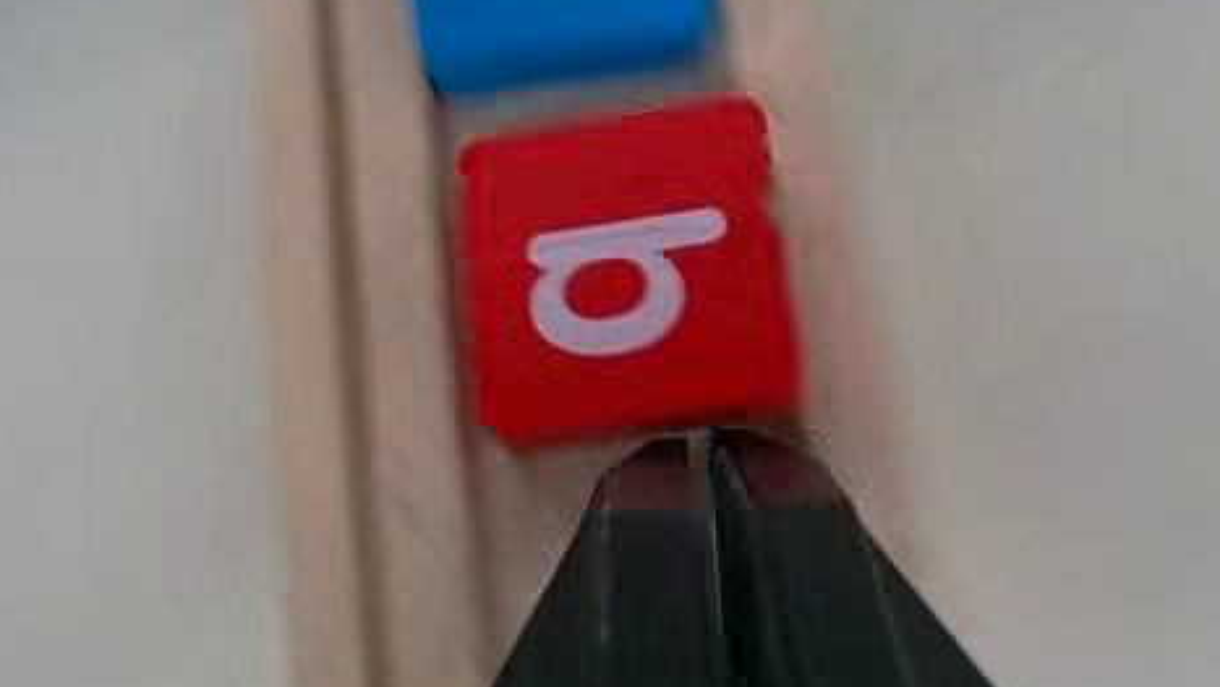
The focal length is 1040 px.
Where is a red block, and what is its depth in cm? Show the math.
Position in the image: (625, 254)
Edges: (470, 289), (781, 252)
Size in pixels = √((781 − 470)² + (289 − 252)²) = 313 px
Real size ≈ 3.0 cm
Distance from the camera = focal length × real size ÷ size in pixels = 1040 × 3.0 ÷ 313 = 10.0 cm
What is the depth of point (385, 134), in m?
0.110
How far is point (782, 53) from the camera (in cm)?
11.1
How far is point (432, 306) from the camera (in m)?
0.106
